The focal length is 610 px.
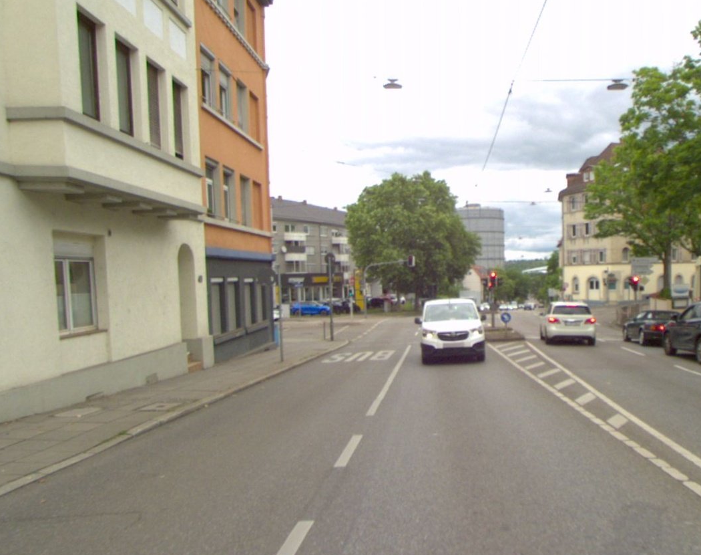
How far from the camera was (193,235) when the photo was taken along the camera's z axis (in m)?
17.1

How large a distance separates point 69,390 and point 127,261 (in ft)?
11.0

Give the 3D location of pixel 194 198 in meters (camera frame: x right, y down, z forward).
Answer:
(-3.51, -1.81, 15.03)

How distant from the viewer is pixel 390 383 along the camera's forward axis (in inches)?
534

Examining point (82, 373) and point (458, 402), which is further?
point (82, 373)

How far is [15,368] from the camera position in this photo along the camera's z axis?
9993 millimetres

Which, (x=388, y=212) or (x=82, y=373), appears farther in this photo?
(x=388, y=212)

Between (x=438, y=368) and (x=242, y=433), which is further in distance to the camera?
(x=438, y=368)

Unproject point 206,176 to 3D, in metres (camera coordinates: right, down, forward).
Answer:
(-3.97, -2.85, 18.53)

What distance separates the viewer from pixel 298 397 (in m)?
12.5

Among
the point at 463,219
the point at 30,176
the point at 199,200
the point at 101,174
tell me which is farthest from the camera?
the point at 463,219

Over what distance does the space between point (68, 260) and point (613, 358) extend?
46.1 ft

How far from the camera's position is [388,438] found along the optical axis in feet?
25.9

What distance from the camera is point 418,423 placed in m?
8.67

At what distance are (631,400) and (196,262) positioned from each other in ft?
38.7

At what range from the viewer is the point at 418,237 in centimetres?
7155

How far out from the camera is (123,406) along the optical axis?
11.5 meters

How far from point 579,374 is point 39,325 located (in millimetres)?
10736

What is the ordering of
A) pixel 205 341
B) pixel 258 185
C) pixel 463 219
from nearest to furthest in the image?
pixel 205 341, pixel 258 185, pixel 463 219

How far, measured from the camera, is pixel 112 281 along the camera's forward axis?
42.2ft

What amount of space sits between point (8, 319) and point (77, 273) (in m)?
2.89

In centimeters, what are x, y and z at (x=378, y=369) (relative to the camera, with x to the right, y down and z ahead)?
(91, 260, 1694)

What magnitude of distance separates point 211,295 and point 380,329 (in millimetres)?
23378
